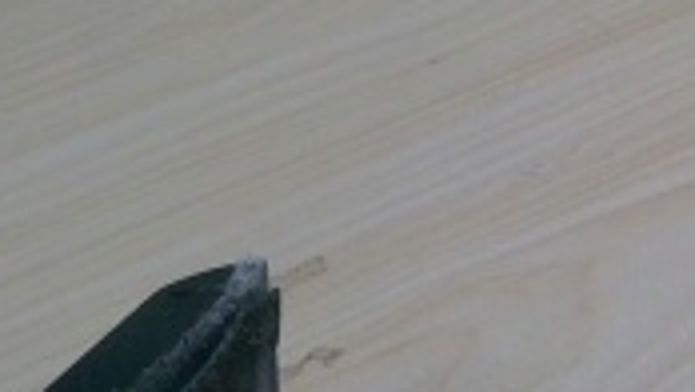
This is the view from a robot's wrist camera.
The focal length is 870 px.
How far off is the surface at column 365, row 290 from whoever took this picture? Roughly is fine.
Answer:
approximately 0.21 metres
please estimate depth for the surface at column 665, row 302
Roughly is fine.
Answer:
approximately 0.18 metres
How far away does the surface at column 521, row 62 sit from the point where this was shot? Roughly is fine.
Answer:
approximately 0.25 metres
Give me the range from the camera to the surface at column 505, row 46. Roughly is fine.
Answer:
approximately 0.26 metres
I'd like to know the distance between the surface at column 665, row 302 and the surface at column 637, row 130. Roughly is fine.
Answer:
approximately 0.06 metres
